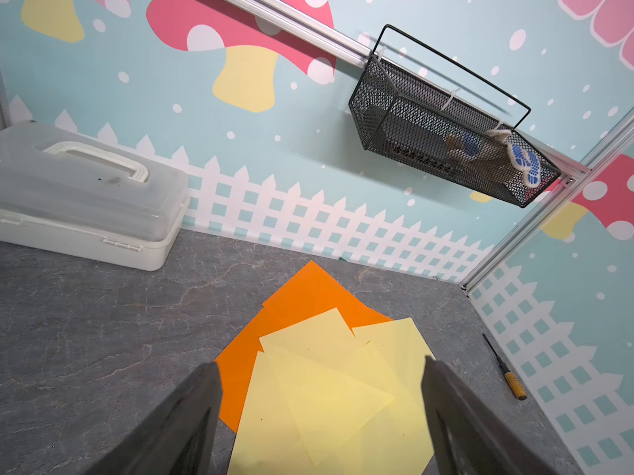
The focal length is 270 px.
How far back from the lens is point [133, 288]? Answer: 451 millimetres
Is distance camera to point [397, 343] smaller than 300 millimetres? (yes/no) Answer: no
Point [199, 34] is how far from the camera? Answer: 419 millimetres
